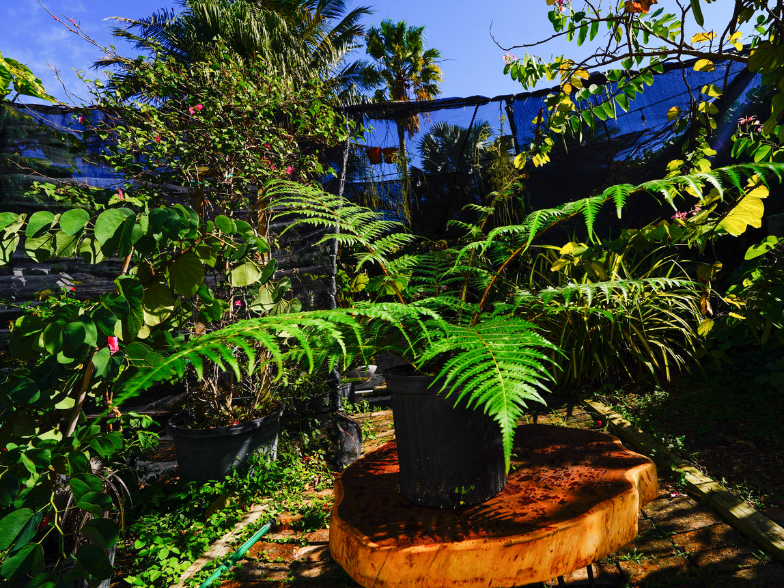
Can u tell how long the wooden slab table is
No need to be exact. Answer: 0.65 m
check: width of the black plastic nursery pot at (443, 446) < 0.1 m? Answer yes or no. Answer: No
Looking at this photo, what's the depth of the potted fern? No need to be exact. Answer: 1.12 m
